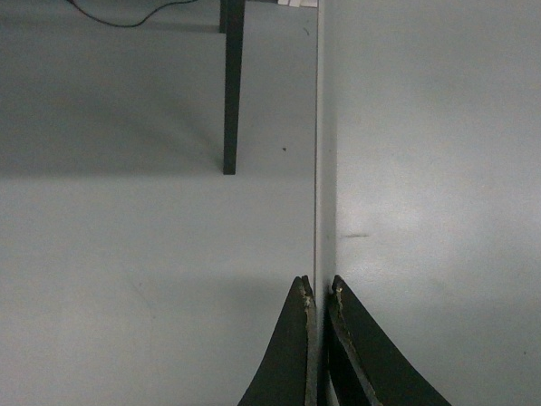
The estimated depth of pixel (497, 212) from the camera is 11.1 centimeters.
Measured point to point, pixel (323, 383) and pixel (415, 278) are 4.1 centimeters apart.
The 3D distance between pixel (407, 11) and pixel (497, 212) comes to 7.9 centimeters.
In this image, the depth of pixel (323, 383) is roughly 9.0 centimeters.
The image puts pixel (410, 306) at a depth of 10.5 centimeters.
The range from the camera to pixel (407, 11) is 13.4 centimeters.
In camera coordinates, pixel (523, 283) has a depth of 11.2 centimeters.
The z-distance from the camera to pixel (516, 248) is 11.3 centimeters.
